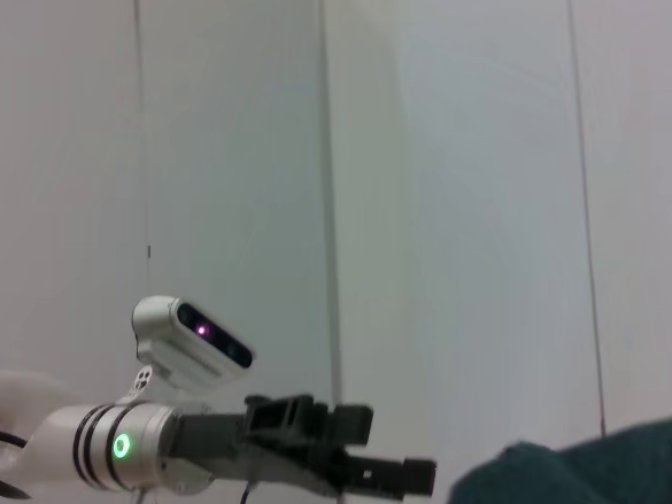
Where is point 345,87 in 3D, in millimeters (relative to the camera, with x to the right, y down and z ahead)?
(18, -313, 1332)

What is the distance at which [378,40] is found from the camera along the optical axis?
1.147 meters

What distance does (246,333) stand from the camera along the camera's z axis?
4.687 ft

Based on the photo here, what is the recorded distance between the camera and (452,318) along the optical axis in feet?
2.937

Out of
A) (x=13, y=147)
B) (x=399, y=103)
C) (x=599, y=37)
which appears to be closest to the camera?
(x=599, y=37)

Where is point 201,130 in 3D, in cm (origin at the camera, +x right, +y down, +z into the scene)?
(-27.7, -25.1, 144.4)

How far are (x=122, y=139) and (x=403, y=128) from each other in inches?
26.39

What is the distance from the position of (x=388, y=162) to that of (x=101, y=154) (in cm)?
63.6

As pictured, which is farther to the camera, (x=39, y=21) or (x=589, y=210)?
(x=39, y=21)

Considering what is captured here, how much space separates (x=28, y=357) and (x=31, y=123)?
1.516ft

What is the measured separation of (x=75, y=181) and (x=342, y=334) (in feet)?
2.018

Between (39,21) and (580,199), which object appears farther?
(39,21)

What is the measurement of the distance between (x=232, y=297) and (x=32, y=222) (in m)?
0.415

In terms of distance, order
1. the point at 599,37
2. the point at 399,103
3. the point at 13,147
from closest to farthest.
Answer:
the point at 599,37, the point at 399,103, the point at 13,147

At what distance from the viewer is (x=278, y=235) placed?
1446mm

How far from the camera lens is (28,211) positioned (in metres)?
1.389

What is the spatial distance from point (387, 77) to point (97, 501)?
0.985 metres

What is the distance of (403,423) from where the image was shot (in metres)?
1.080

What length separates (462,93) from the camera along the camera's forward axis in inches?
33.27

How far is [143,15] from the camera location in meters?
1.445

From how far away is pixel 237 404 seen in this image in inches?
55.95

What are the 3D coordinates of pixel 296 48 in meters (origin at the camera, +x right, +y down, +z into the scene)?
(-0.082, -0.427, 1.474)
